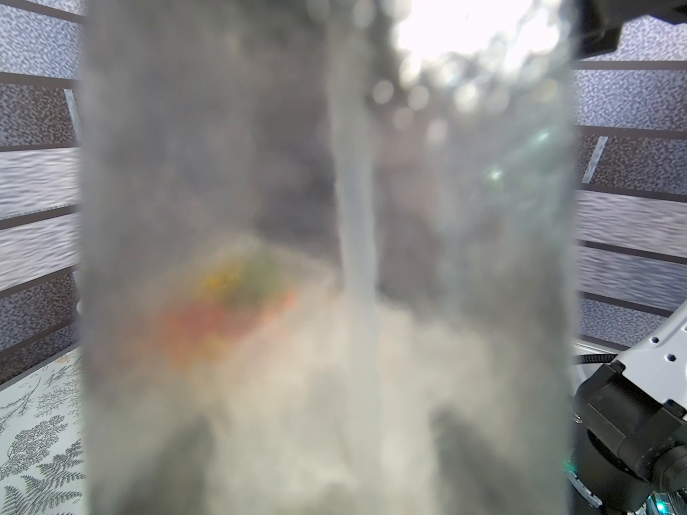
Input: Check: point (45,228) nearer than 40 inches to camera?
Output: yep
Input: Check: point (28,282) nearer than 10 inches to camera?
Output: nope
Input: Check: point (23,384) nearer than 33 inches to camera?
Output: yep
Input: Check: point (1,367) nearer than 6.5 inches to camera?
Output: nope
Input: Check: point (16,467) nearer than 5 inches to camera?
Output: nope
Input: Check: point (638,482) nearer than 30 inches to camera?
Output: yep
